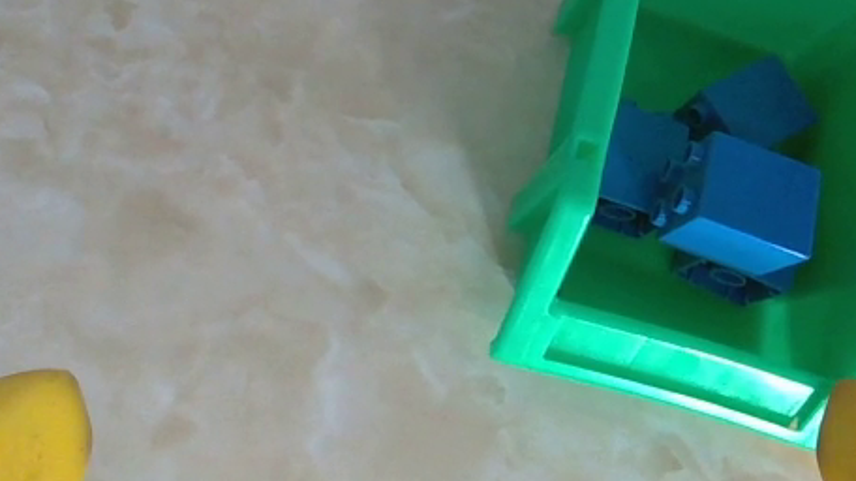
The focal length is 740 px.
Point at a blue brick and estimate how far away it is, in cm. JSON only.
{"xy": [742, 209], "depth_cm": 23.0}
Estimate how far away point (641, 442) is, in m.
0.264
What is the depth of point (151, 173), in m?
0.267
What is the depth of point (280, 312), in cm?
25.8
